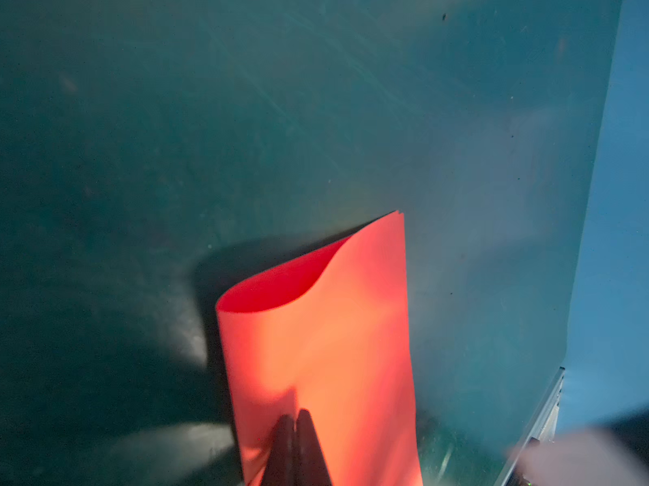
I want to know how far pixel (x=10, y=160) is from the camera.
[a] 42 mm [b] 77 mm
a

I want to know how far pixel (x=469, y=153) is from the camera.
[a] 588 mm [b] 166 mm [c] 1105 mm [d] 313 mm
b

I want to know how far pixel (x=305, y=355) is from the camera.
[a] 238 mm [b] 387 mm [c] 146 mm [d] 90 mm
d

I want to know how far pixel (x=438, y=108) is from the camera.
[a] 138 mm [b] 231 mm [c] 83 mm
a

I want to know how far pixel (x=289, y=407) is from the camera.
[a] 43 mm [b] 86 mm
b

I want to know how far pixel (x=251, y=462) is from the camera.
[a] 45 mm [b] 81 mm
b

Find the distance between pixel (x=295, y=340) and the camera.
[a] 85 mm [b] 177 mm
a

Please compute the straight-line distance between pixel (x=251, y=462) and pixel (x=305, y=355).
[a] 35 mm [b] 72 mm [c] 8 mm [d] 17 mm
a

